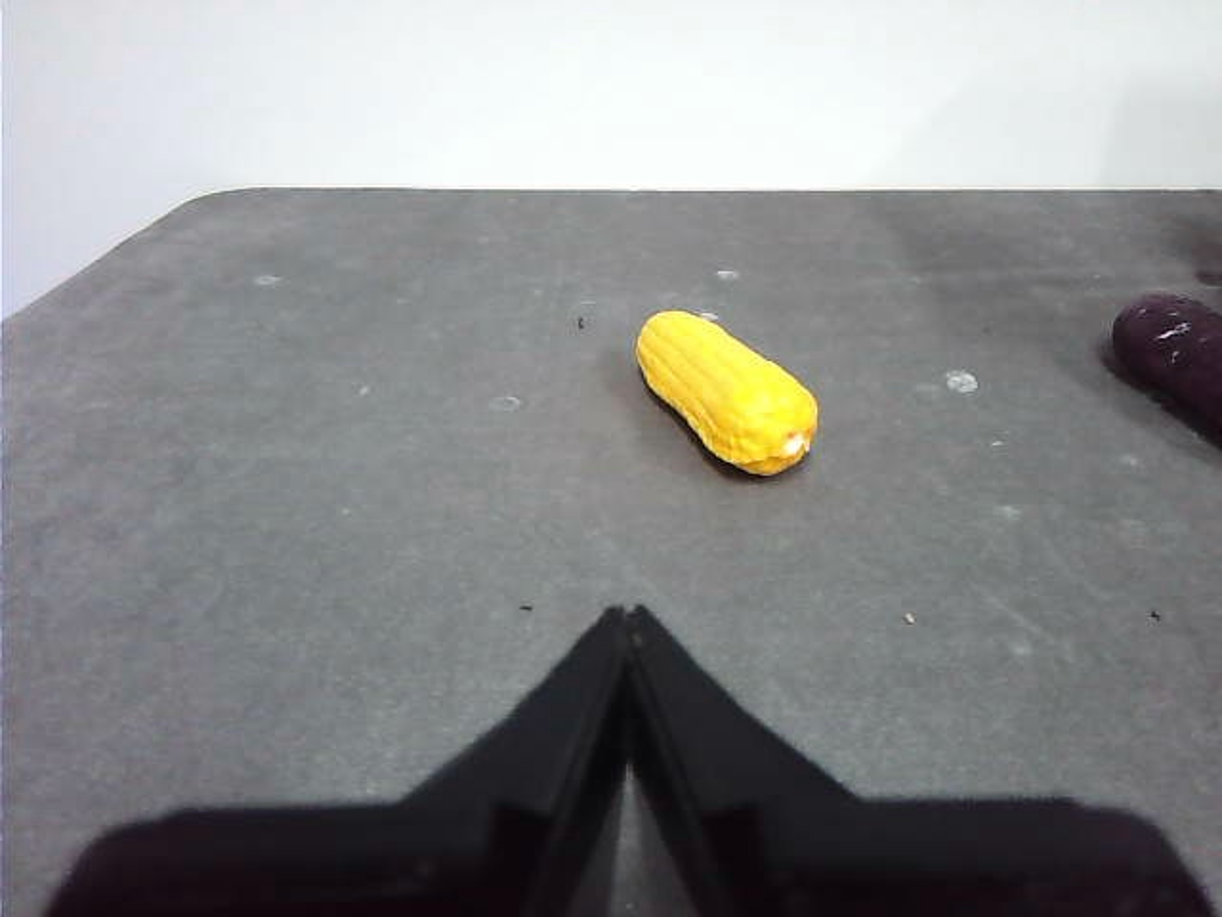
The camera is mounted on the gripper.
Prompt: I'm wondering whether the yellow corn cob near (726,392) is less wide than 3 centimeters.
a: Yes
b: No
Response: b

